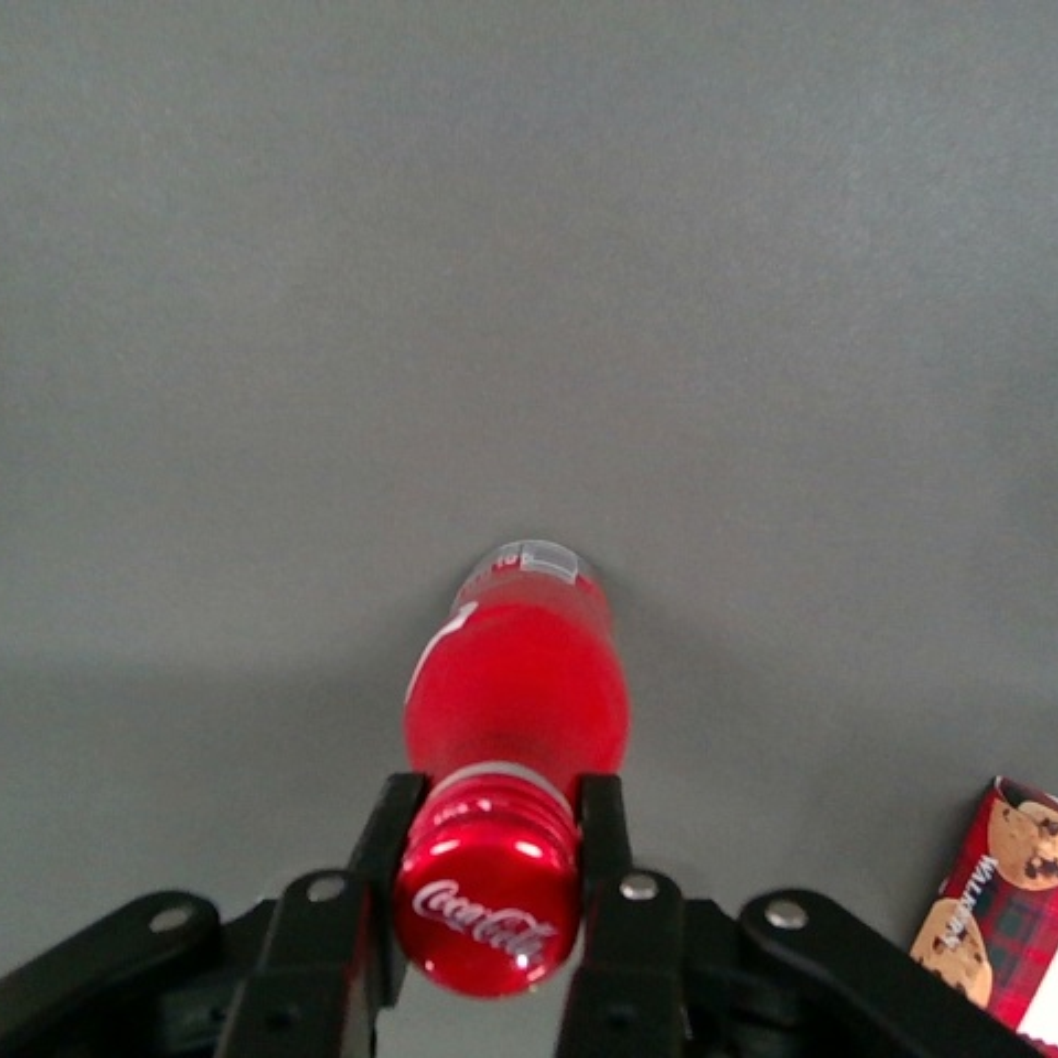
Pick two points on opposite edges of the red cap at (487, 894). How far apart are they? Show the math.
Physical size ≈ 3.5 cm
Edges: (487, 765), (487, 997)
Apparent size = 997 − 765 = 232 px
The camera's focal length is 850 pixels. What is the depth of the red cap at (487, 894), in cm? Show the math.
Distance from the camera = focal length × physical size ÷ apparent size = 850 × 3.5 ÷ 232 = 12.8 cm
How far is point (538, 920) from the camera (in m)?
0.127
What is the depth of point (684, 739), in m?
0.313
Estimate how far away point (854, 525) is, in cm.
30.4
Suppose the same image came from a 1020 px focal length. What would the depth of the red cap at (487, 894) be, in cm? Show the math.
Distance from the camera = focal length × physical size ÷ apparent size = 1020 × 3.5 ÷ 232 = 15.4 cm
